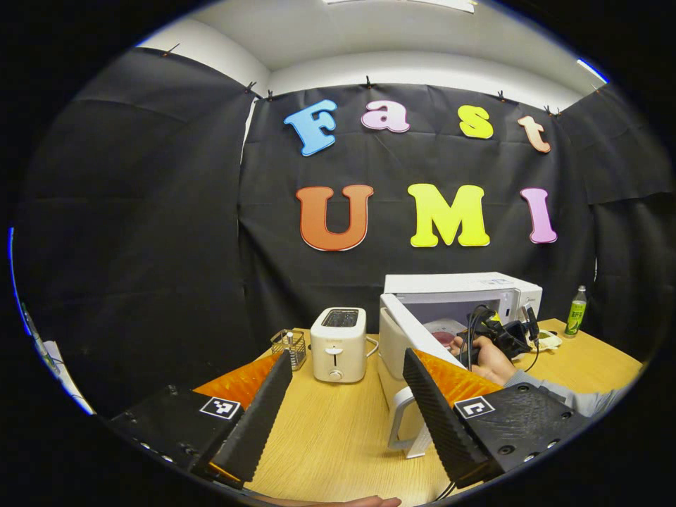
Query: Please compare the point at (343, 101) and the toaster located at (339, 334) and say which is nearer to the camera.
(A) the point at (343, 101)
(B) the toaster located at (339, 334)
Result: (B)
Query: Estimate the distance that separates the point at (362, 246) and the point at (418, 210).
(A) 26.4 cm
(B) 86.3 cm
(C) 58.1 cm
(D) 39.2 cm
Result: (A)
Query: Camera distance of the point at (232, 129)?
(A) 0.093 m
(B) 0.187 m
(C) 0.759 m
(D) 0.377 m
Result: (C)
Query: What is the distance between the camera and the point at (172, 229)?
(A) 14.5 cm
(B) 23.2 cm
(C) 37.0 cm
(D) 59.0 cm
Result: (D)
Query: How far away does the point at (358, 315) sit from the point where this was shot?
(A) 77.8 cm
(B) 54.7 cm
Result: (B)
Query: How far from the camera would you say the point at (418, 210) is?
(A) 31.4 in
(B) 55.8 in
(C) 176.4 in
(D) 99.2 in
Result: (A)
